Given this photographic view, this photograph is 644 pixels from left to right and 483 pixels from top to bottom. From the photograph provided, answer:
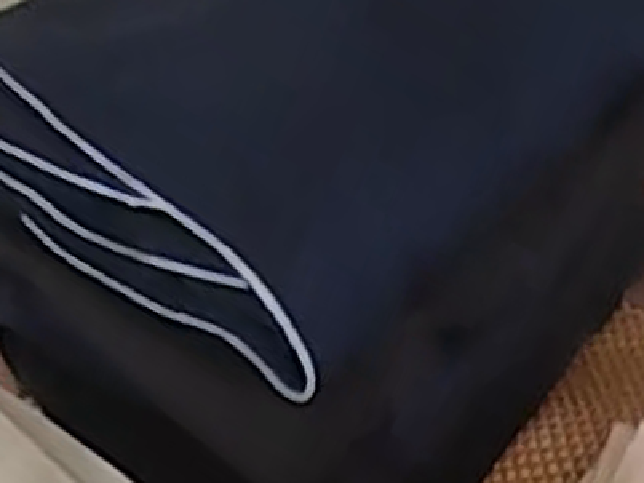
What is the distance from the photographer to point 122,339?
51.0 centimetres

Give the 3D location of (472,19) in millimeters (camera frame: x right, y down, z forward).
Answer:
(64, -93, 527)

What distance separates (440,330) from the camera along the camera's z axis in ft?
1.54

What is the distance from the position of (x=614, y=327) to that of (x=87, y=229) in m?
0.27

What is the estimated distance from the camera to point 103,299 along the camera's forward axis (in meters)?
0.52

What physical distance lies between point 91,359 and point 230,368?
0.08m

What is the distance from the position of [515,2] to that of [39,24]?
208 millimetres

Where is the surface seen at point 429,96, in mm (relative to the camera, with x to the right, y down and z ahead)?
(43, -57, 496)

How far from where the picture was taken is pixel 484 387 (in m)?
0.52

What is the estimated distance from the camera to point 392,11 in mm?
541

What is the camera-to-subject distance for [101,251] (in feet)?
1.64

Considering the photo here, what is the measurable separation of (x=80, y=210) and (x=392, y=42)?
0.480ft

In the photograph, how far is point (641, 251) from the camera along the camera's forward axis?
2.040 ft

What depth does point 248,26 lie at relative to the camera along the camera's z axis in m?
0.55

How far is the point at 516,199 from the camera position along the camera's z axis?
468 mm

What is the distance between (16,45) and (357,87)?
0.15m

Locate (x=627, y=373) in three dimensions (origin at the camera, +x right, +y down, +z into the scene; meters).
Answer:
(0.152, 0.065, 0.604)
